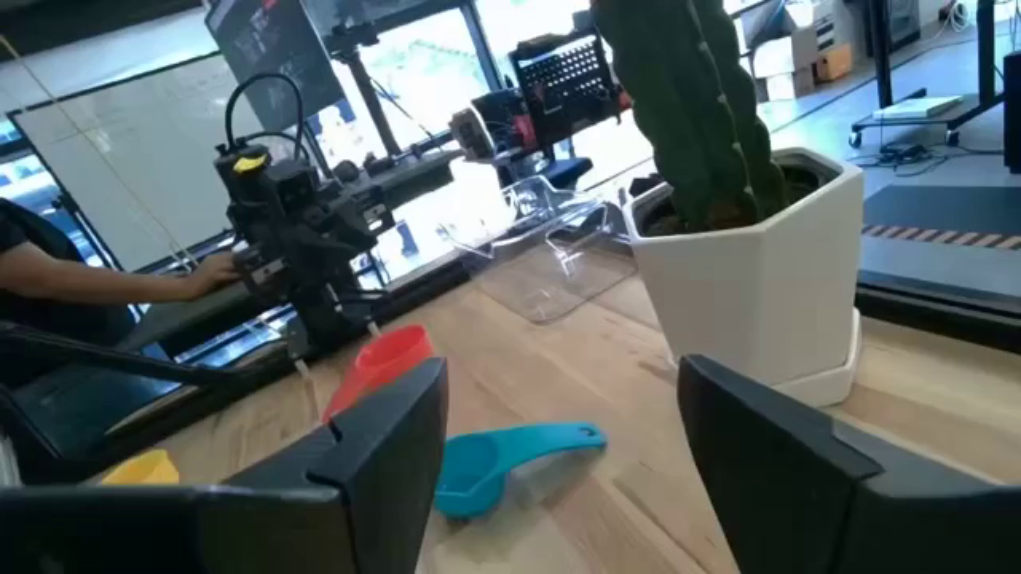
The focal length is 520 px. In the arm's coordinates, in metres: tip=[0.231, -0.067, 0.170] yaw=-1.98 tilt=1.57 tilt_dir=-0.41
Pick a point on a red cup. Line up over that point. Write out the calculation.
Red cup: at (391, 356)
Spot straight below the gripper: below the image
Gap right in the image ≈ -0.198 m
Gap up in the image ≈ 0.372 m
Image right, in the arm's axes = (cos(yaw), sin(yaw)) = (cos(-1.98), sin(-1.98)) = (-0.398, -0.917)
Image up, in the arm's axes = (-sin(yaw), cos(yaw)) = (0.917, -0.398)
Move = gap right × image right + gap up × image up = -0.198 × (-0.398, -0.917) + 0.372 × (0.917, -0.398) = (0.420, 0.034) m
Target = tip + move = (0.231, -0.067) + (0.420, 0.034) = (0.651, -0.033) m
Distance to move = √(0.420² + 0.034²) = 0.421 m
Lined up before the move (within 0.02 m)? 0.421 ≥ 0.02, so no
